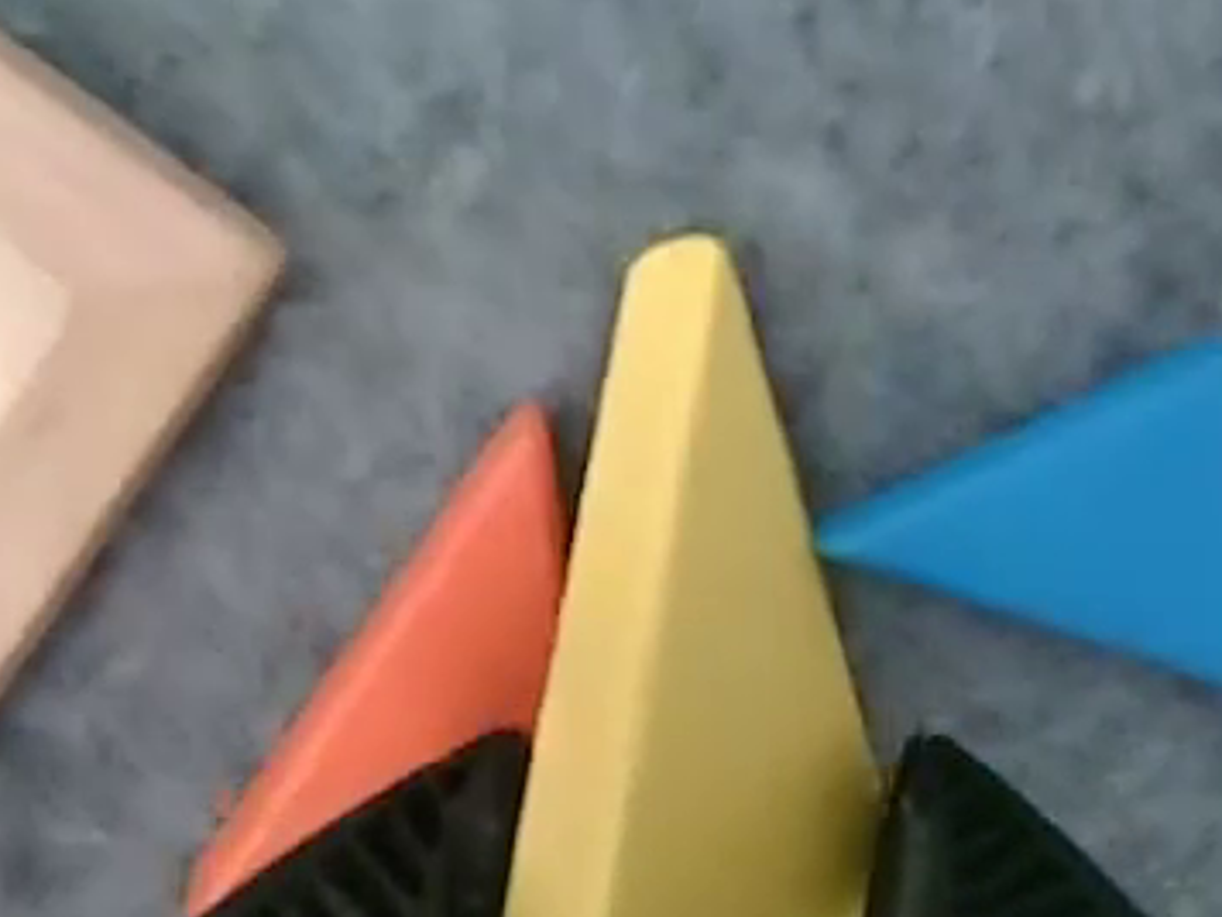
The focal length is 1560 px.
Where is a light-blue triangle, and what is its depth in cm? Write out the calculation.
Pixel: (1134, 561)
Edges: (1095, 641), (1192, 344)
Span in the image = √((1192 - 1095)² + (641 - 344)²) = 312 px
True span ≈ 2.4 cm
Depth = focal length · true span / span in the image = 1560 · 2.4 / 312 = 12.0 cm
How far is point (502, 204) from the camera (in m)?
0.119
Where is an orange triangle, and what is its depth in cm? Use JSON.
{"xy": [420, 664], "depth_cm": 12.1}
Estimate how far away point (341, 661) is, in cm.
12.6
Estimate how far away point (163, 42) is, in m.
0.115
